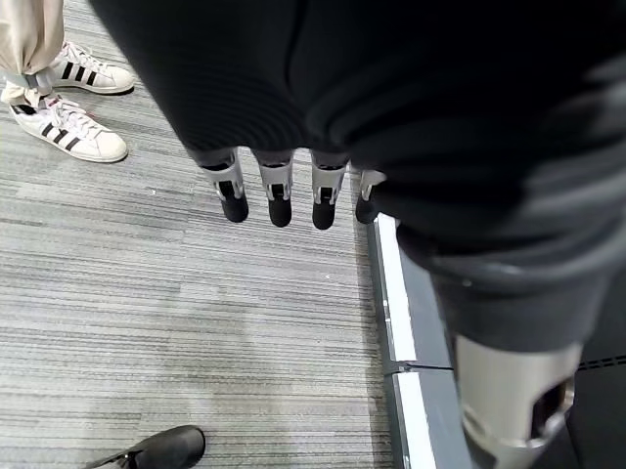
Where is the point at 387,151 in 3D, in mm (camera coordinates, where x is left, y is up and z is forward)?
(-14, 20, 61)

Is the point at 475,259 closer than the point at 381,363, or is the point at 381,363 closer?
the point at 475,259

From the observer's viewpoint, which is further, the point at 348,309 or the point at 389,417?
the point at 348,309

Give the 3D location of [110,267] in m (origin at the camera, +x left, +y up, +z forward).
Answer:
(0.405, -0.028, 0.592)

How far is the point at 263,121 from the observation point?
3.02 inches

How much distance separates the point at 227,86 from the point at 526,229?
66 millimetres

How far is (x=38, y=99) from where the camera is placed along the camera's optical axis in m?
0.667

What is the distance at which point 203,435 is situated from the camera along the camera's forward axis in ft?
1.700

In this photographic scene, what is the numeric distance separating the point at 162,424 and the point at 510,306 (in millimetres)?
606

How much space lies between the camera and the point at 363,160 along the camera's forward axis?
0.070 m

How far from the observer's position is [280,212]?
0.184 meters

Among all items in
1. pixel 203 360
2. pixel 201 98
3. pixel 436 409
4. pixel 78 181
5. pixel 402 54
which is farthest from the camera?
pixel 78 181

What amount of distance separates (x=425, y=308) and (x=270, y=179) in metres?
0.505

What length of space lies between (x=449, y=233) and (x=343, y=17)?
42 millimetres

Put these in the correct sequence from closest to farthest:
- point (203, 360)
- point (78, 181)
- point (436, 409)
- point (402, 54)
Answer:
point (402, 54), point (436, 409), point (203, 360), point (78, 181)

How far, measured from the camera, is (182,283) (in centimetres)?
61.7

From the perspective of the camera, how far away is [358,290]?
72.7 centimetres

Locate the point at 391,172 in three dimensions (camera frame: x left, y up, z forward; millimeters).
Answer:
(-16, 17, 66)

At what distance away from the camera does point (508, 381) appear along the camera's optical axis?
0.063 meters

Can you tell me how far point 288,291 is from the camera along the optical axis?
0.674 meters

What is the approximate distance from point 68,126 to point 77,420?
1.996 feet

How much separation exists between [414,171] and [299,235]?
692mm
